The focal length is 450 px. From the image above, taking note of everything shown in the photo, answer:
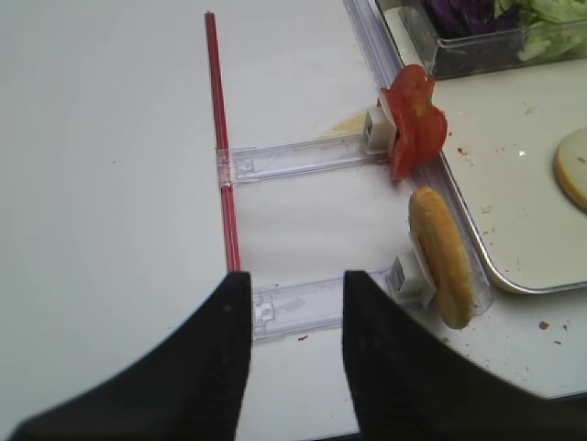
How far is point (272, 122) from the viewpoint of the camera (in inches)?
17.02

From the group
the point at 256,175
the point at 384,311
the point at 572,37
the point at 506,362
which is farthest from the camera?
the point at 572,37

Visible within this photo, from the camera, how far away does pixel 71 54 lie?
0.496m

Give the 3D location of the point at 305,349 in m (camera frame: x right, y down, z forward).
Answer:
(0.008, 0.106, 0.319)

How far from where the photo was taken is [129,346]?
0.324m

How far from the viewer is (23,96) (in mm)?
463

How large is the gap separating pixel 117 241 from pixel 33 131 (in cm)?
16.1

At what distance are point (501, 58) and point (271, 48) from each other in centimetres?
23.2

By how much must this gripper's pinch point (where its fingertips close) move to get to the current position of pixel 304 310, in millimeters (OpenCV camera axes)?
(6, 55, 211)

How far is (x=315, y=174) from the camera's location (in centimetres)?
39.8

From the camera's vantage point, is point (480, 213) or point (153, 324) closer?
point (153, 324)

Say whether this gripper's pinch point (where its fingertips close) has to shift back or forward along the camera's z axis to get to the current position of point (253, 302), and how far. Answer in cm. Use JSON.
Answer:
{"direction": "forward", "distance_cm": 21.6}

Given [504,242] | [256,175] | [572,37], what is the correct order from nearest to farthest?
[504,242] < [256,175] < [572,37]

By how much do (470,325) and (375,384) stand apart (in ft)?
0.886

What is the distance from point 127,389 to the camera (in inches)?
2.58

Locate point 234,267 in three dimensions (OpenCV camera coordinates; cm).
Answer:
(-4.7, 5.4, 35.3)

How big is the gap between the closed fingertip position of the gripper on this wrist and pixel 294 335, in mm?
214

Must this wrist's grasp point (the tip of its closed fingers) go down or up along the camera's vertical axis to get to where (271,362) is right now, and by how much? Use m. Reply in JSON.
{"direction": "down", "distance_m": 0.086}

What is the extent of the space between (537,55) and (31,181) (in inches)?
19.30

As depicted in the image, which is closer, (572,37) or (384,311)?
(384,311)

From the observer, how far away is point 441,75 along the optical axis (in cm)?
44.7

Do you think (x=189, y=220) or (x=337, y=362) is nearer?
(x=337, y=362)

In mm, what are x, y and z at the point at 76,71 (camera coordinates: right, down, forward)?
(-231, -136, 481)

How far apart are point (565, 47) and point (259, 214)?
0.339 metres

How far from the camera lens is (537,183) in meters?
0.381

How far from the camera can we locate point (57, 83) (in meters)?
0.472

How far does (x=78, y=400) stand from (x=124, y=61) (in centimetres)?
48.5
